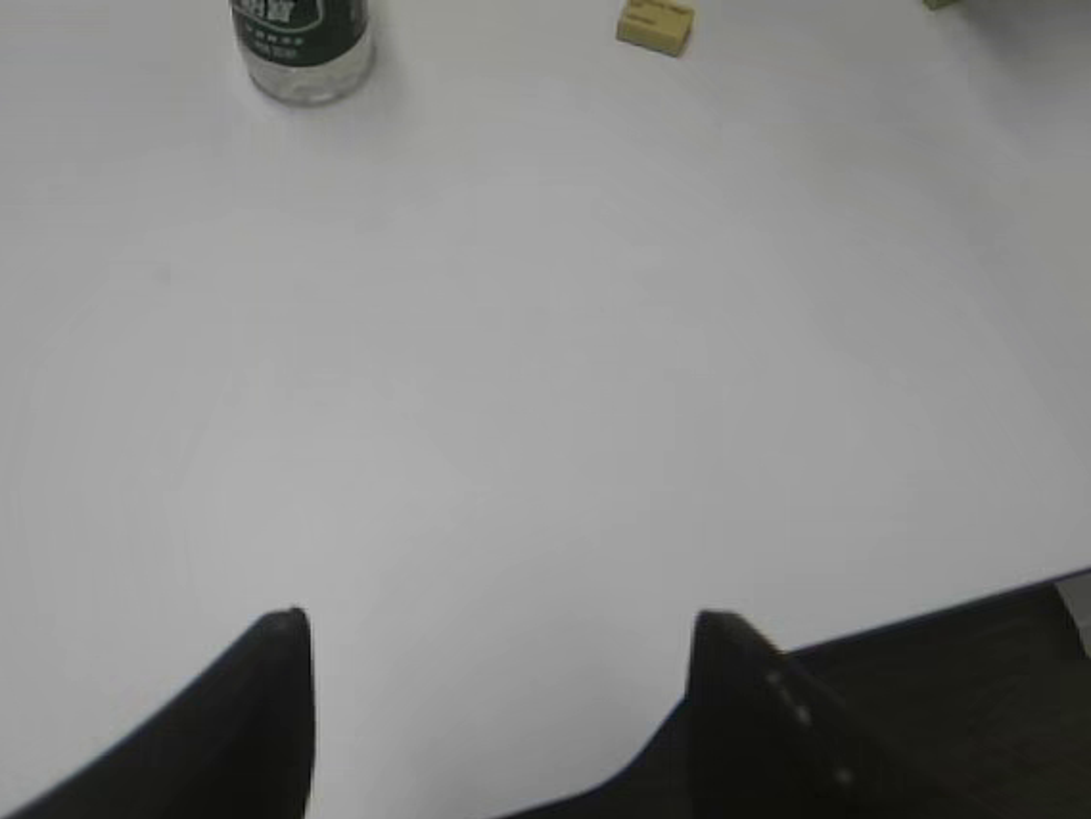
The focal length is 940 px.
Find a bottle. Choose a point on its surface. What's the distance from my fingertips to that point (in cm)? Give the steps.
Where the fingertips would meet: at (498, 703), depth ≈ 12.0 cm
Bottle: at (309, 52), depth ≈ 39.9 cm
Ahead = object depth − fingertip depth = 39.9 − 12.0 = 27.9 cm
Right of the fingertips ≈ -7.3 cm
Down from the fingertips ≈ -19.2 cm
Straight-line distance = √(ahead² + right² + down²) = √(27.9² + (-7.3)² + (-19.2)²) = 34.6 cm
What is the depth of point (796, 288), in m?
0.389
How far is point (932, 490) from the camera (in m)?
0.351
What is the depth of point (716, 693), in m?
0.106
